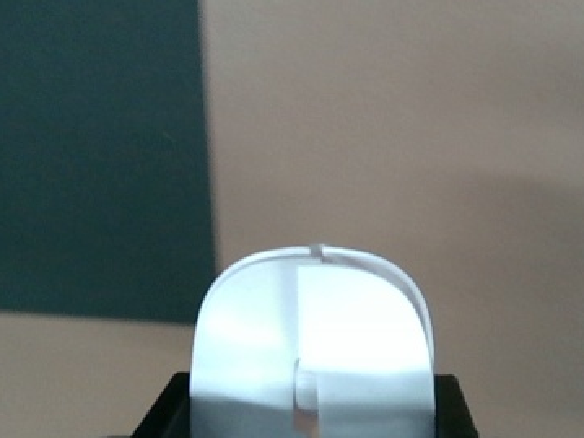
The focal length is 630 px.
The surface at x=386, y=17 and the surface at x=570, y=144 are 10.0 cm apart.
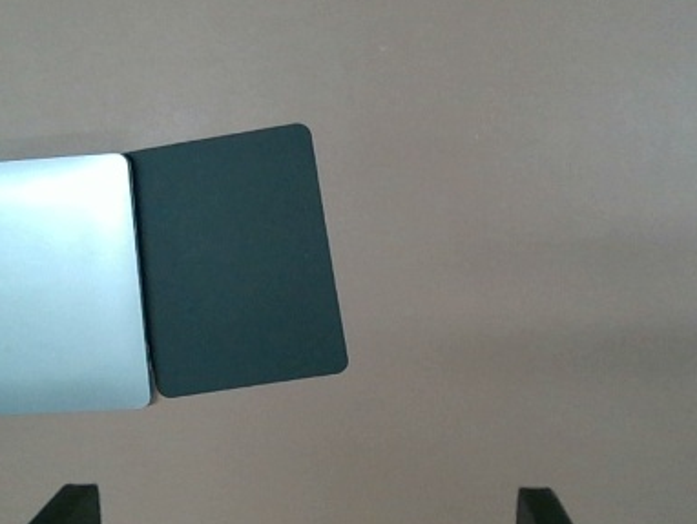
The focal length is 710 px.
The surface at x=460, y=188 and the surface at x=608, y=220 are 12.3 cm apart.
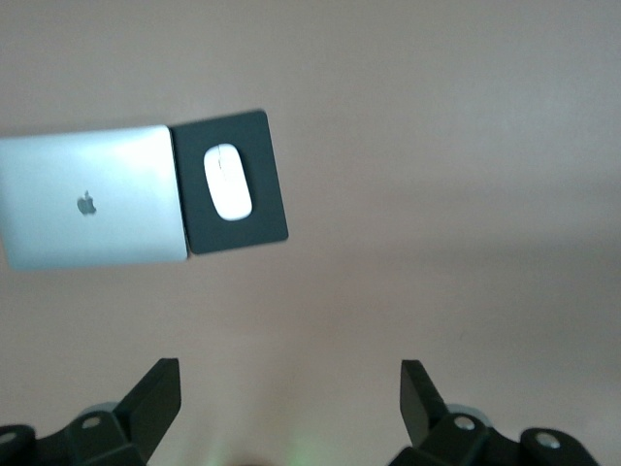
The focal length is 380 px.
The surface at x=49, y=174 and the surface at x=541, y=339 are 85.2 cm apart.
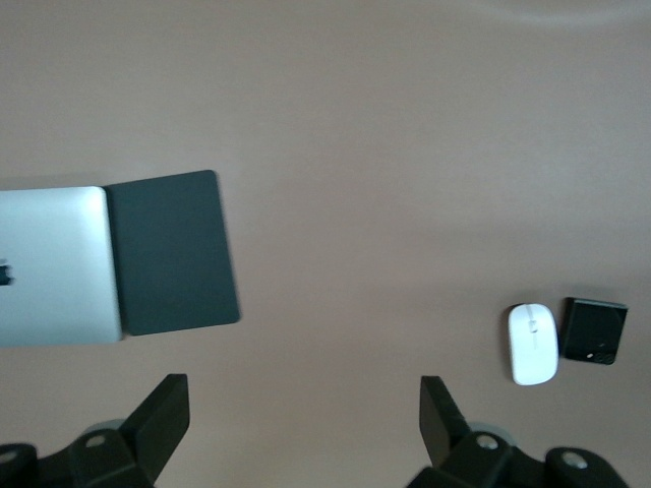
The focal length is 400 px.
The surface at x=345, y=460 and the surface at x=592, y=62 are 62.3 cm apart.
